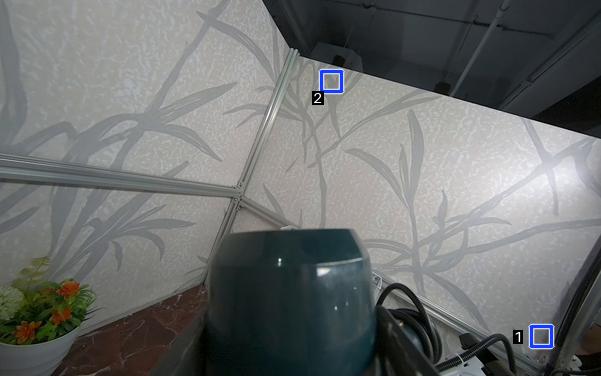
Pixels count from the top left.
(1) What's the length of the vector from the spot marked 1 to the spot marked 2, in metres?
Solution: 0.932 m
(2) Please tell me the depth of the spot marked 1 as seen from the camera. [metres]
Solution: 0.588 m
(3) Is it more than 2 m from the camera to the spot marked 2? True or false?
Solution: false
